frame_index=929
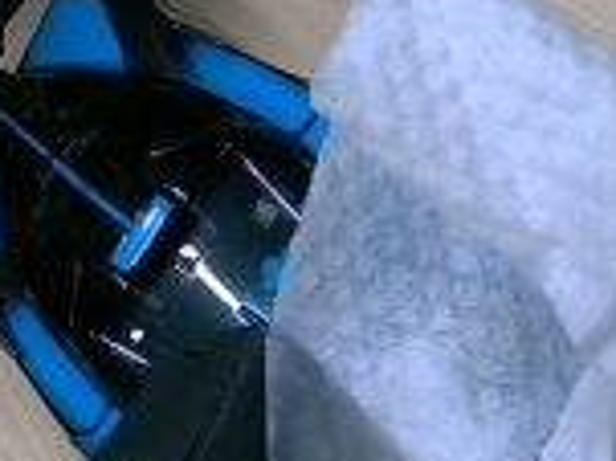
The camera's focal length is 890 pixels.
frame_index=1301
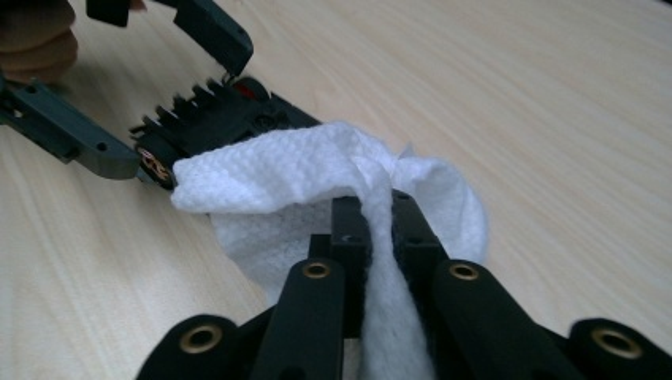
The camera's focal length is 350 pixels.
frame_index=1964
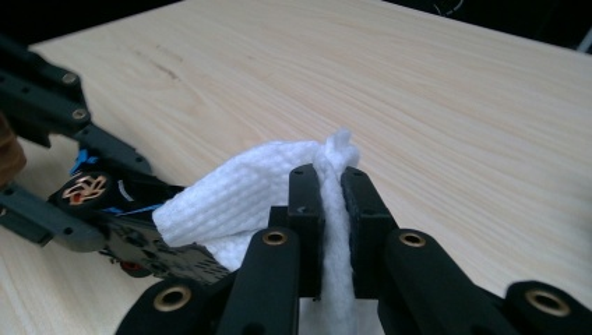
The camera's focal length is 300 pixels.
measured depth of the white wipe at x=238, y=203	106 mm
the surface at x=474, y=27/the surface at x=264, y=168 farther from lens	the surface at x=474, y=27
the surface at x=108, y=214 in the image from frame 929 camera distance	146 mm
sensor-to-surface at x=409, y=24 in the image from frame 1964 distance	401 mm
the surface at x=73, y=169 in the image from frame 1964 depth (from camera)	136 mm
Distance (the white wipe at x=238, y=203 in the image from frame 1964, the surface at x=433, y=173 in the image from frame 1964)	164 mm
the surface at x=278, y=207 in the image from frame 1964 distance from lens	92 mm
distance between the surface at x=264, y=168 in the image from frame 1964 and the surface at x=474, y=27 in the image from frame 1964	418 mm
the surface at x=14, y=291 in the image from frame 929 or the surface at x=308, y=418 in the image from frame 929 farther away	the surface at x=14, y=291 in the image from frame 929
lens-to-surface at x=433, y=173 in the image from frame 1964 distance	218 mm
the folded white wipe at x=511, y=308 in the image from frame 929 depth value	90 mm
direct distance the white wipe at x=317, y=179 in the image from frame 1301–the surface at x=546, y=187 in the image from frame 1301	154 mm
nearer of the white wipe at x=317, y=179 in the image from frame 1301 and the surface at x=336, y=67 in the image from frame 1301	the white wipe at x=317, y=179 in the image from frame 1301
